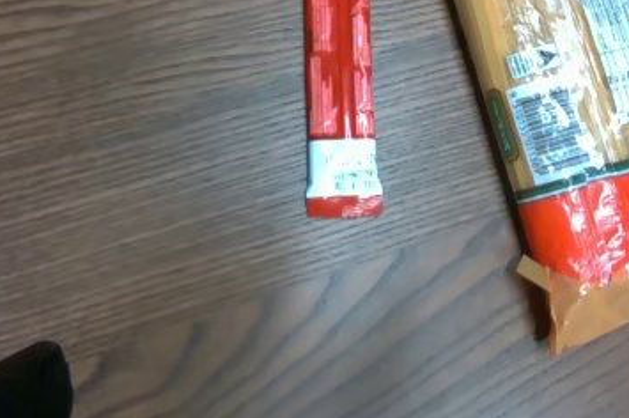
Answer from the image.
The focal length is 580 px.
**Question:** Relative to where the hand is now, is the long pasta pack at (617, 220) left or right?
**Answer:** For the long pasta pack at (617, 220), it's right.

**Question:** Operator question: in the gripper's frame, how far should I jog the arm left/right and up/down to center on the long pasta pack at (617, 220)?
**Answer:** It's 0.108 m right and 0.054 m down in the gripper's frame.

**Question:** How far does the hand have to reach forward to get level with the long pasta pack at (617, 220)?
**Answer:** The long pasta pack at (617, 220): 0.141 m.

